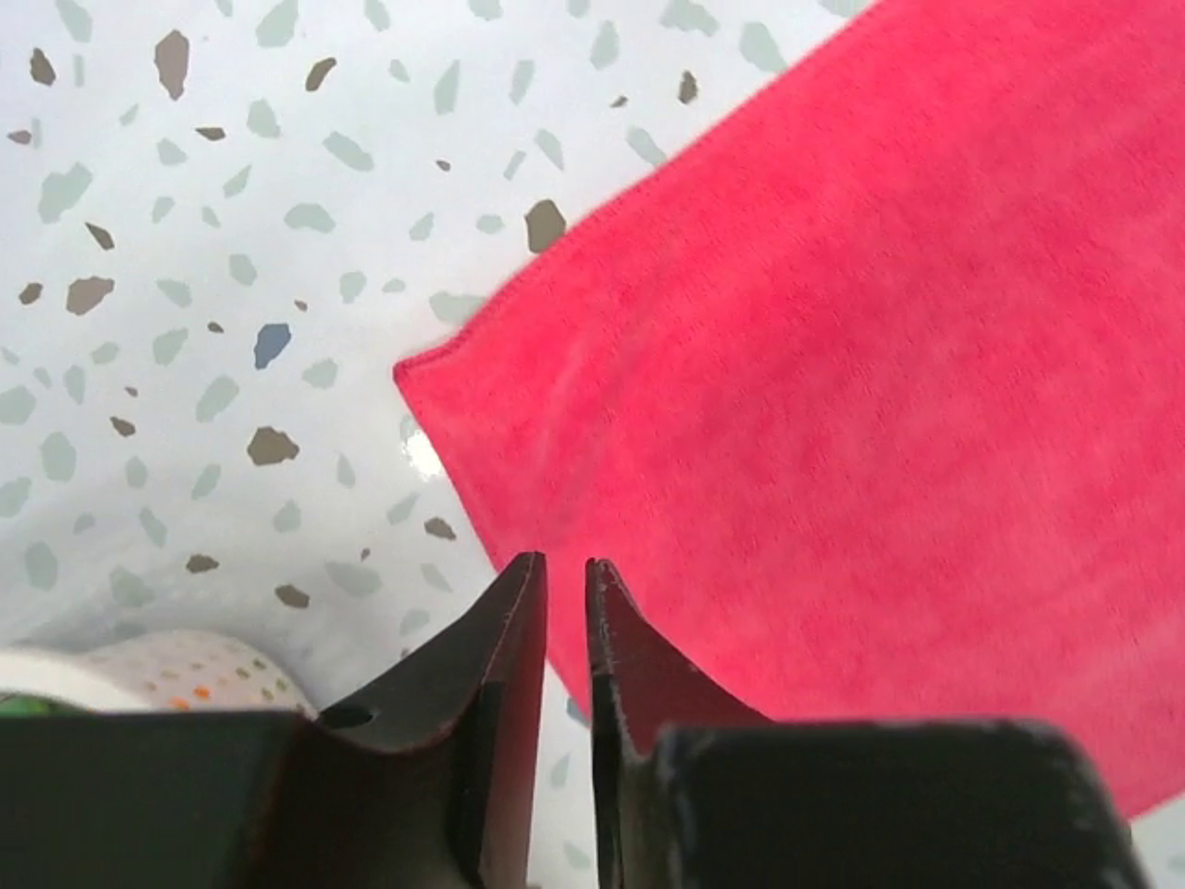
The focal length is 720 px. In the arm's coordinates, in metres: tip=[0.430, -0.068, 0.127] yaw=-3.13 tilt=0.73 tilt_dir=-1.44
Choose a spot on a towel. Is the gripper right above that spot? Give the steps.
Towel: at (845, 380)
Spot straight below the gripper: (610, 481)
Offset right in the image ≈ 0.082 m
Offset up in the image ≈ 0.037 m
Image right, in the arm's axes = (cos(yaw), sin(yaw)) = (cos(-3.13), sin(-3.13)) = (-1.000, -0.012)
Image up, in the arm's axes = (-sin(yaw), cos(yaw)) = (0.012, -1.000)
Move = offset right × image right + offset up × image up = 0.082 × (-1.000, -0.012) + 0.037 × (0.012, -1.000) = (-0.082, -0.038) m
Target = tip + move = (0.430, -0.068) + (-0.082, -0.038) = (0.348, -0.106) m
Length of the move = √((-0.082)² + (-0.038)²) = 0.090 m
Lined up (within 0.02 m)? 0.090 ≥ 0.02, so no
